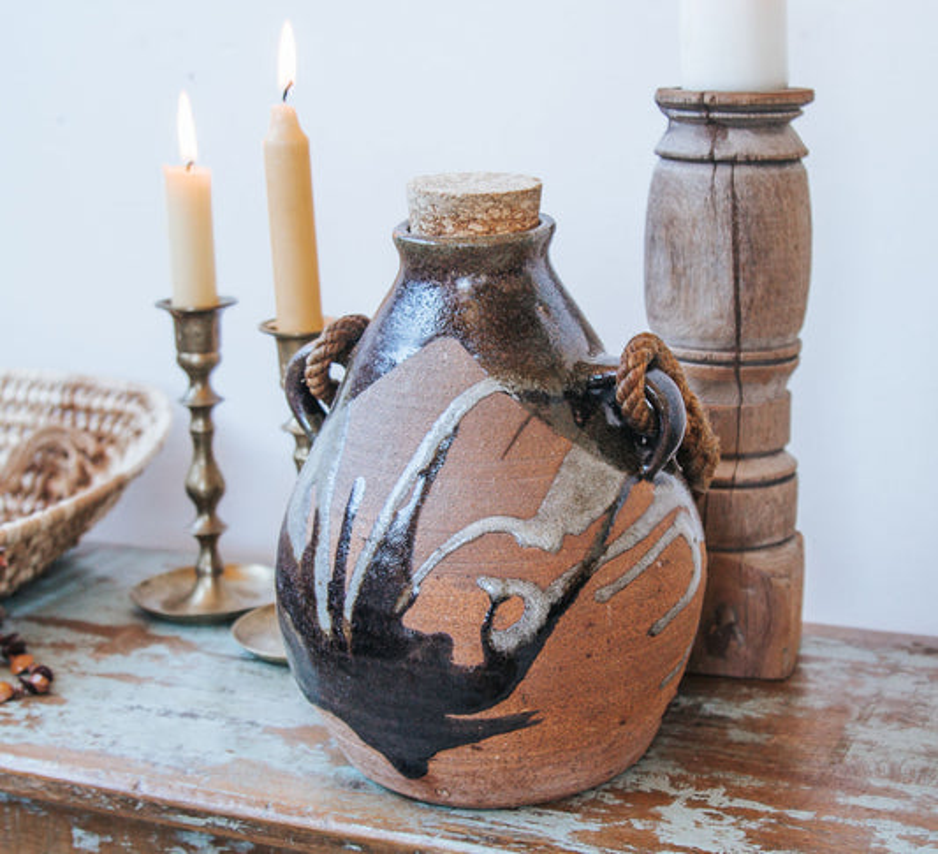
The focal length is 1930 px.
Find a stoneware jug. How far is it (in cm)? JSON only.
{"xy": [483, 523], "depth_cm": 82.9}
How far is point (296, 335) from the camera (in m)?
0.994
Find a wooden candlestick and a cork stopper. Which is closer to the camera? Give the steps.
Wooden candlestick: pixel (736, 347), depth ≈ 96.8 cm
Cork stopper: pixel (472, 205), depth ≈ 84.7 cm
Compare the depths: 84.7 < 96.8
Answer: cork stopper
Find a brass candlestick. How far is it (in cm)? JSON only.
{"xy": [263, 617], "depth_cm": 109.0}
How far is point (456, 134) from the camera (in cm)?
113.7
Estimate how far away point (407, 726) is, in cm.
85.2
